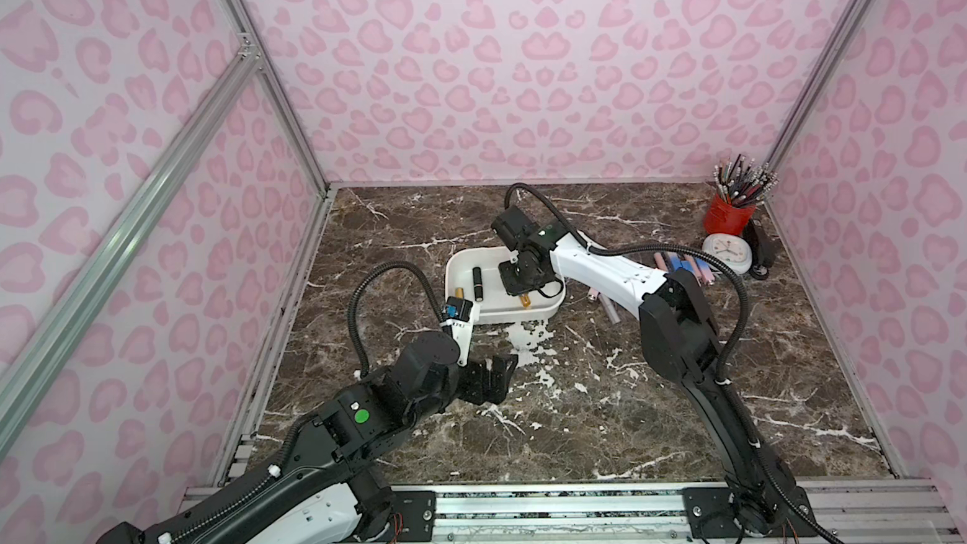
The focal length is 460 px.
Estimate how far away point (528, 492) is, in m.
0.782
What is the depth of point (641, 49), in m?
0.995
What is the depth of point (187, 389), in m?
0.793
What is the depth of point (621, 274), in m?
0.641
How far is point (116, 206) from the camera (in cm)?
66.3
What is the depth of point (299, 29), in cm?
95.2
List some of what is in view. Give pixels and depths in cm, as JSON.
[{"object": "aluminium base rail", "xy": [843, 515], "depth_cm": 75.7}, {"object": "black object behind clock", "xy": [763, 247], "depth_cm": 104.2}, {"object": "bundle of pens", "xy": [740, 182], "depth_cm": 104.9}, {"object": "red pen holder cup", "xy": [720, 217], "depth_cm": 106.1}]
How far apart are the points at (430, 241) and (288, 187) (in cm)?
37.7
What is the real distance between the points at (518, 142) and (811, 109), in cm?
69.0
